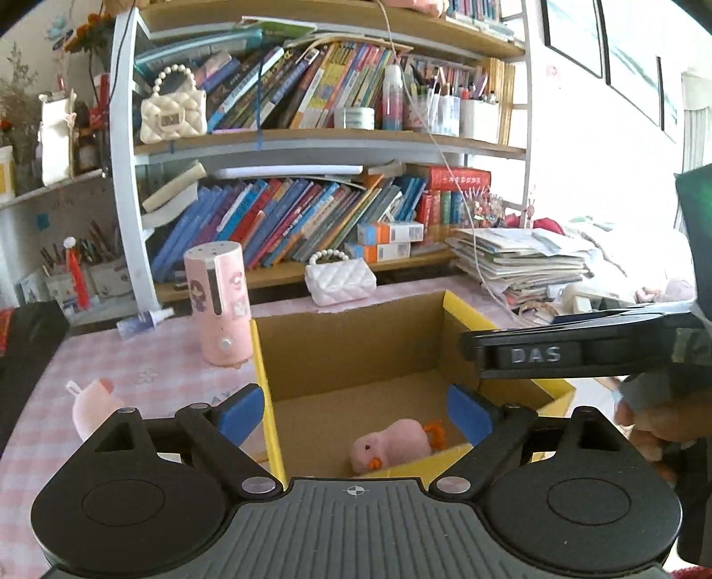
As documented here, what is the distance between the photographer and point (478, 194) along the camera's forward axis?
78.7 centimetres

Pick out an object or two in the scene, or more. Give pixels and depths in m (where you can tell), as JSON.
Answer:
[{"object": "pink duck plush", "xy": [392, 443], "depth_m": 0.279}, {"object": "pink cylinder", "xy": [220, 307], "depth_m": 0.406}, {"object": "white quilted purse", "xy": [341, 276], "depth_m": 0.623}, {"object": "cardboard box", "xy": [347, 348], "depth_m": 0.384}, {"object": "full bookshelf", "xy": [312, 143]}]

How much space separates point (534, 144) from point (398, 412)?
77.6 centimetres

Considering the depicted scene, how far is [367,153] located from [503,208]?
0.407 meters

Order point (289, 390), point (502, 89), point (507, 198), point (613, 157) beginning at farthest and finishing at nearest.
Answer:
1. point (613, 157)
2. point (507, 198)
3. point (502, 89)
4. point (289, 390)

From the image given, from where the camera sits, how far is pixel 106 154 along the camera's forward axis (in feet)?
1.584

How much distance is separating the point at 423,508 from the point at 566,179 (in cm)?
163.6

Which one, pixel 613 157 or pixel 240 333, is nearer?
pixel 240 333

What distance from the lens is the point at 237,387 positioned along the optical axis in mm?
408

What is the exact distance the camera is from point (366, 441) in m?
0.286

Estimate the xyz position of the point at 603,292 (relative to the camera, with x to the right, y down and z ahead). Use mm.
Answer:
(503, -31, 547)

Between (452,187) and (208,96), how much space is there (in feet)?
2.065

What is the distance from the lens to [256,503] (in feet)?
0.176

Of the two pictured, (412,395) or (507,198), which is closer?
(412,395)

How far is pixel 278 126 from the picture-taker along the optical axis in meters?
0.588

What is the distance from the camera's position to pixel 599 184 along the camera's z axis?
1.332 metres

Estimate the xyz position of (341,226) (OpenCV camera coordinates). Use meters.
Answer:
(-0.038, -0.179, 0.720)

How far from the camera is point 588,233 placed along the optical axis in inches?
44.03
